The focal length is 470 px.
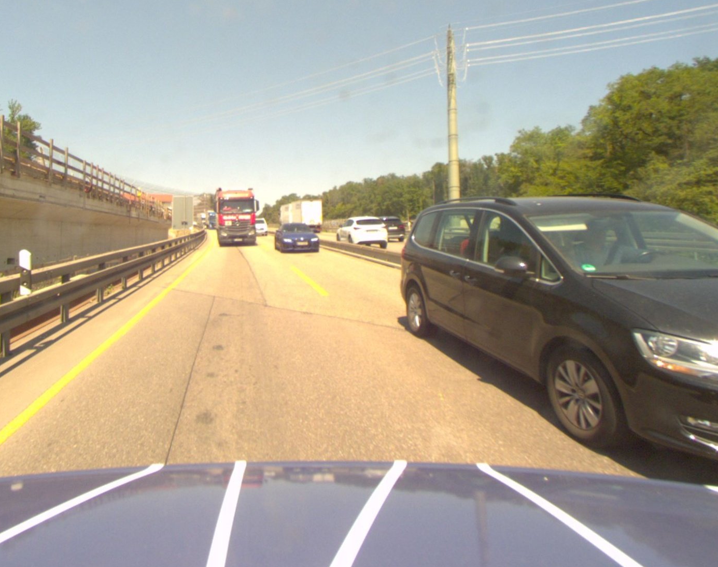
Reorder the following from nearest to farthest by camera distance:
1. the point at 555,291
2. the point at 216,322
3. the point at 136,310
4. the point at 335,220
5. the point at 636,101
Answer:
1. the point at 555,291
2. the point at 216,322
3. the point at 136,310
4. the point at 335,220
5. the point at 636,101

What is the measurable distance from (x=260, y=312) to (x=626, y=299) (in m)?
5.79

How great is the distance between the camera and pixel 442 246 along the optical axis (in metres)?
5.80

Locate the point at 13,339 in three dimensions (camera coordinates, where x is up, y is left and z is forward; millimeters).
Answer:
(-679, 3906, 4673)

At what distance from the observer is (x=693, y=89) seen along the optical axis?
69.3 meters

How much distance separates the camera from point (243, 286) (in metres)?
11.9

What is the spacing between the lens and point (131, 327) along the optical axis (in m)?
7.18

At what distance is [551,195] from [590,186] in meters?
8.27

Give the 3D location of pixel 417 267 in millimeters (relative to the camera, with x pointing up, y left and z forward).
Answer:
(219, -625, 6305)

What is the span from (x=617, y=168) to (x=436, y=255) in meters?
87.5

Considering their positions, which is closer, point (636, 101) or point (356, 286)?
point (356, 286)

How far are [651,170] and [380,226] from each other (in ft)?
170

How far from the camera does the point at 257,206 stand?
30.7 metres

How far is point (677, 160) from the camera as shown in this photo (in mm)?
69423

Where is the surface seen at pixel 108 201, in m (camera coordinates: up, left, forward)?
(4.31, 13.65, 22.95)

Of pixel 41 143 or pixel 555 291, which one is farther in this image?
pixel 41 143

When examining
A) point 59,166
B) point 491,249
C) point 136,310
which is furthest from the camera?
point 59,166

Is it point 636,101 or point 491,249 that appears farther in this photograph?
point 636,101

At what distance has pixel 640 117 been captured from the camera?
71895 mm

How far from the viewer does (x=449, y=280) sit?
5057 mm

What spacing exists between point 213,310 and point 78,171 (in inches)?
531

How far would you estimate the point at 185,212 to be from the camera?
85.2 ft

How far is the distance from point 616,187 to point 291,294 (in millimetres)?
81965
